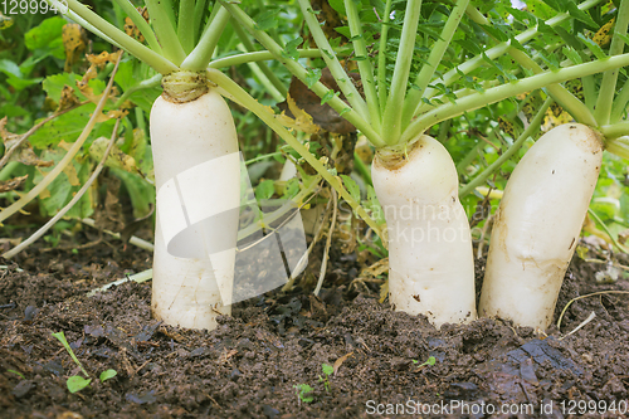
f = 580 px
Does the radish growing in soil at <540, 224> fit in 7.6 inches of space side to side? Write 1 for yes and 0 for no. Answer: 1
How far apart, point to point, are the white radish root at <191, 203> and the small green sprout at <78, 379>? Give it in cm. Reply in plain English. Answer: The actual distance between the white radish root at <191, 203> and the small green sprout at <78, 379> is close to 17.2 centimeters.
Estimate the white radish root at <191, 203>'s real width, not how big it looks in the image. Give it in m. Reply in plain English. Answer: The breadth of the white radish root at <191, 203> is about 0.073 meters.
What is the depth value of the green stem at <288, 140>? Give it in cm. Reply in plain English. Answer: In camera coordinates, the green stem at <288, 140> has a depth of 51.8 centimeters.
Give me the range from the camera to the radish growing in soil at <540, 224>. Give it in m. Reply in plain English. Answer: The radish growing in soil at <540, 224> lies at roughly 0.522 meters from the camera.
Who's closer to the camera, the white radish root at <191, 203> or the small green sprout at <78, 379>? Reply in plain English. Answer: Of the white radish root at <191, 203> and the small green sprout at <78, 379>, the lower depth value goes to the small green sprout.
